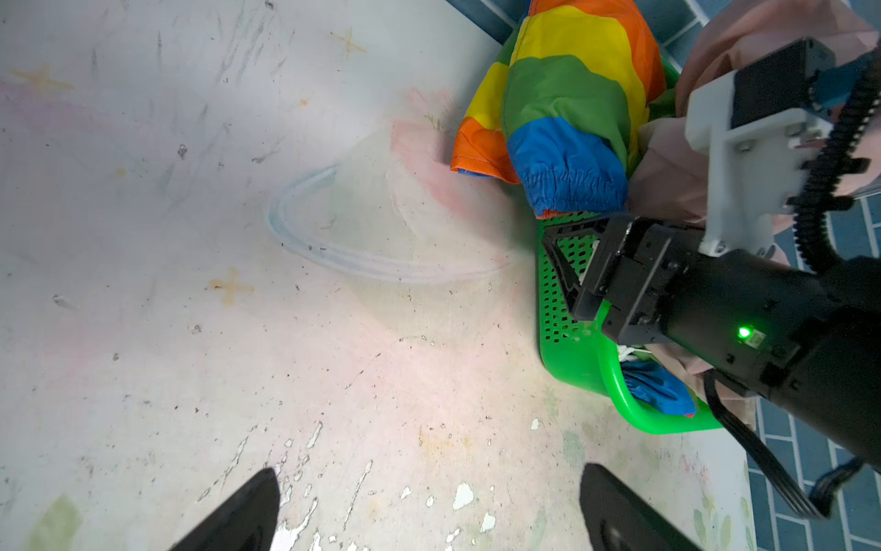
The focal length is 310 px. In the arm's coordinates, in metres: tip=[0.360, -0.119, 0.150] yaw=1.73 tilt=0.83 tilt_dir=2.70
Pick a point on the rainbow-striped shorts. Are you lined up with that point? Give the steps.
Rainbow-striped shorts: pixel (562, 104)
Going straight down, the gripper lands at: (319, 412)
Offset right in the image ≈ 0.144 m
Offset up in the image ≈ 0.211 m
Image right, in the arm's axes = (cos(yaw), sin(yaw)) = (cos(1.73), sin(1.73)) = (-0.159, 0.987)
Image up, in the arm's axes = (-sin(yaw), cos(yaw)) = (-0.987, -0.159)
Move = offset right * image right + offset up * image up = 0.144 * (-0.159, 0.987) + 0.211 * (-0.987, -0.159) = (-0.231, 0.109) m
Goal = tip + move = (0.360, -0.119) + (-0.231, 0.109) = (0.129, -0.010) m
Distance to move = sqrt((-0.231)^2 + 0.109^2) = 0.255 m
Lined up (within 0.02 m)? 0.255 >= 0.02, so no
